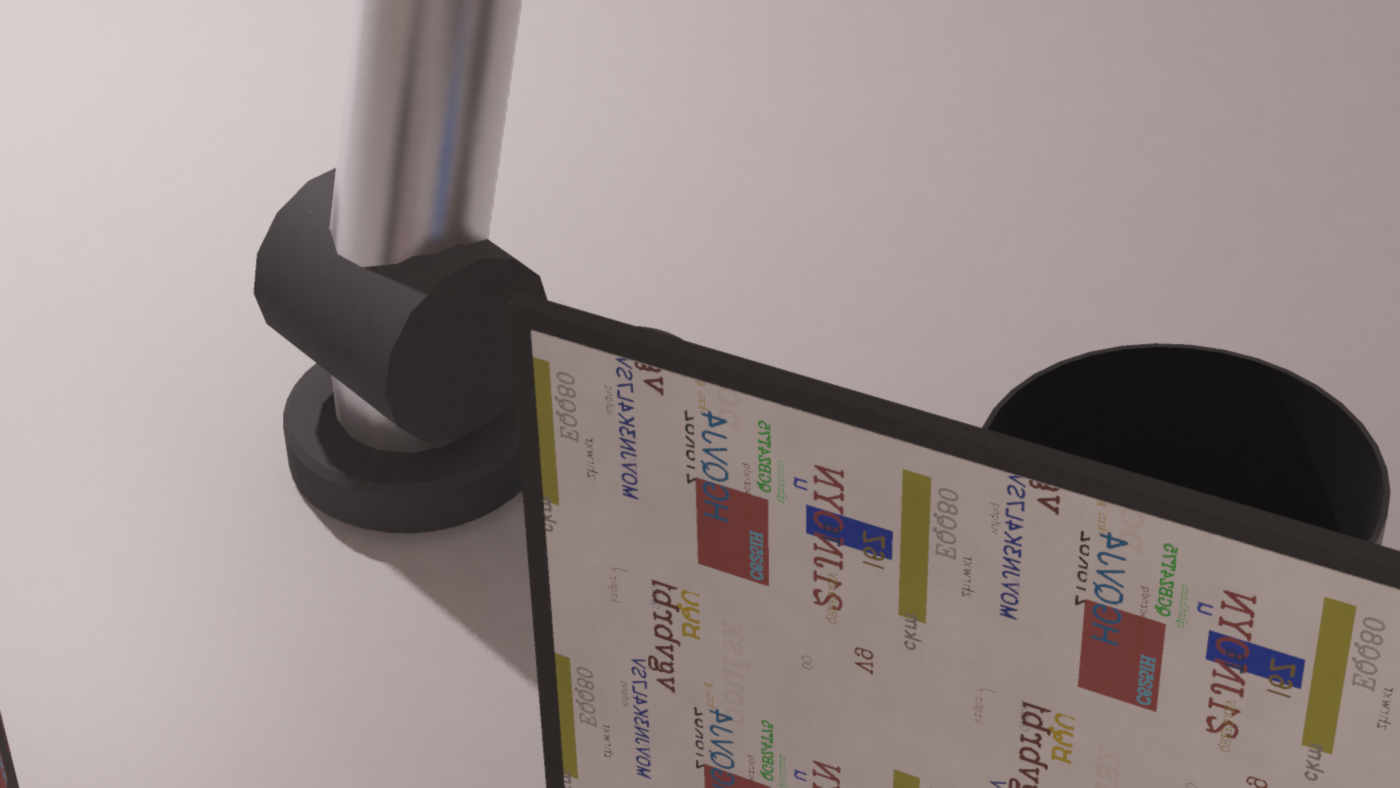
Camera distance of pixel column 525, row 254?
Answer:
Around 1.76 m
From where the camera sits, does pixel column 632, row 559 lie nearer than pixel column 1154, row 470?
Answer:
Yep
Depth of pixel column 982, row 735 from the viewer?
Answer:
Around 1.02 m
